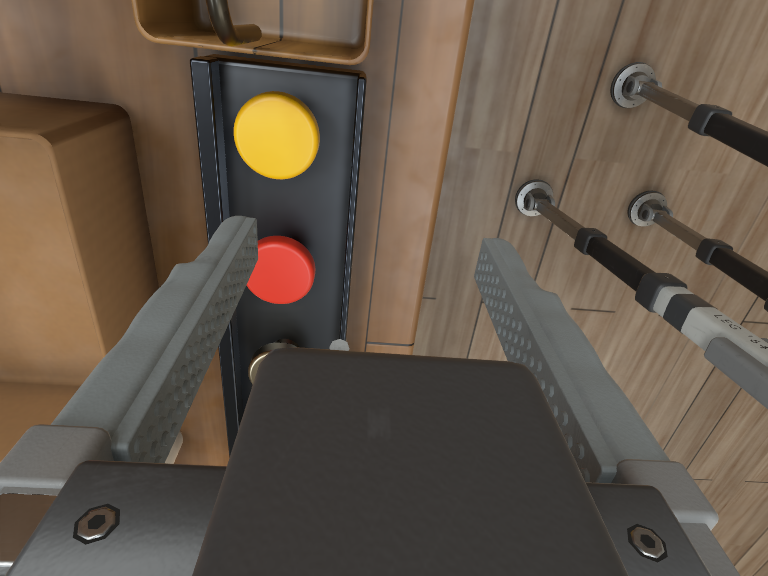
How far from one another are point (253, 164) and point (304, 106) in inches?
1.97

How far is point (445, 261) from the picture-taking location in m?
1.29

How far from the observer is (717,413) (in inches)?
64.59

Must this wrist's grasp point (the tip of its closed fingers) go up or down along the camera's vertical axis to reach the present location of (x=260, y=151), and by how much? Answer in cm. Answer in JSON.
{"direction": "up", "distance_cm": 7.4}

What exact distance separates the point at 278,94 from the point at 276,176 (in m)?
0.05

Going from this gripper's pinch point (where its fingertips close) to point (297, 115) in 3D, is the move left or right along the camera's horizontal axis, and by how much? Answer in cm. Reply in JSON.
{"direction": "left", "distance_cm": 4.9}

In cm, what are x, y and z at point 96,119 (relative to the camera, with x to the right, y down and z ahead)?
(-18.7, -11.0, 29.7)

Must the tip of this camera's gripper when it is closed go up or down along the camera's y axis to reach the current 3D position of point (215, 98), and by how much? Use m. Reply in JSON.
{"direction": "up", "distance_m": 0.109}

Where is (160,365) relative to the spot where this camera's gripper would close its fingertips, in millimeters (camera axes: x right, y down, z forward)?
(-40, 30, -76)

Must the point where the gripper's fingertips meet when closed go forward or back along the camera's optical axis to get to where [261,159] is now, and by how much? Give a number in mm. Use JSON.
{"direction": "forward", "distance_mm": 129}

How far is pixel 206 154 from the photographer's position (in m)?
0.31

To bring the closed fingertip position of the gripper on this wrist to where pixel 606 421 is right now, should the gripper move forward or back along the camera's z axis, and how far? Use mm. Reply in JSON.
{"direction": "back", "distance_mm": 78}

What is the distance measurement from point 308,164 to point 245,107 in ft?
0.17

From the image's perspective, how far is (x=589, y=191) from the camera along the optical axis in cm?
119.7

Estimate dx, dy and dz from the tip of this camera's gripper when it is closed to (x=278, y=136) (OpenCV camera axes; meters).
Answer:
(-0.062, -0.082, 0.122)

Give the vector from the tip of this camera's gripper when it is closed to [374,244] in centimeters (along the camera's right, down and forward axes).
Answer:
(-0.3, -2.3, 23.0)

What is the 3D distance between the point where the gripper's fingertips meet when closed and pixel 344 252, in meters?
0.21

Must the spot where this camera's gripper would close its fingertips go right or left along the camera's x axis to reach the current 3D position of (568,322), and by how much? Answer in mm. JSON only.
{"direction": "right", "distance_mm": 54}

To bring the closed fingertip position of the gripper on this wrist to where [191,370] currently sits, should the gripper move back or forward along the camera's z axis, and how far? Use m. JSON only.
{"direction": "back", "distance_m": 0.067}

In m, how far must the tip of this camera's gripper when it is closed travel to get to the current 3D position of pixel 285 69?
0.20
